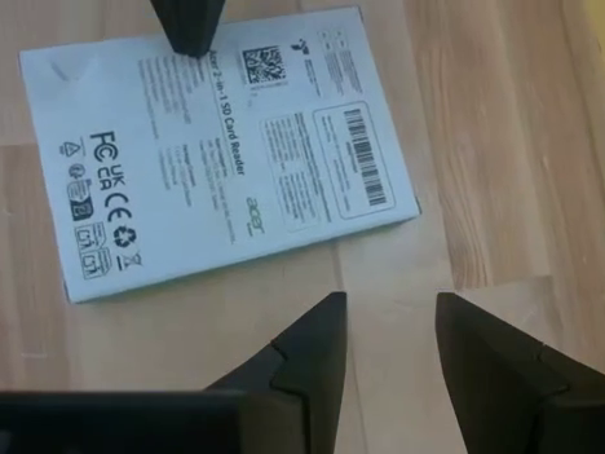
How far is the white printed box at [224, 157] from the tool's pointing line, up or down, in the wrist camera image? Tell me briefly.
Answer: Just 31 mm up.
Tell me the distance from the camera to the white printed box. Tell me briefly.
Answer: Approximately 141 mm.
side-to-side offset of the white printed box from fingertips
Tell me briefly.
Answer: I'd say 54 mm left.
